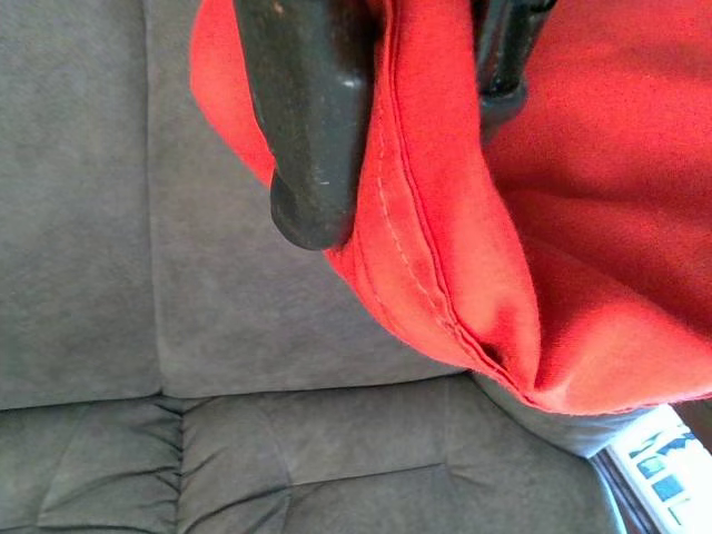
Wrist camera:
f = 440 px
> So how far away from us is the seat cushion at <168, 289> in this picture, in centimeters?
46 centimeters
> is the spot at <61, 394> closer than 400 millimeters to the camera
no
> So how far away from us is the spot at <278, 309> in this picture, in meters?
0.49 meters
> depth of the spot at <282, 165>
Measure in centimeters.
7 centimeters
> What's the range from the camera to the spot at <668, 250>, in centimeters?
8 centimeters
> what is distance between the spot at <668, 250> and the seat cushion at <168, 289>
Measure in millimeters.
454 millimeters
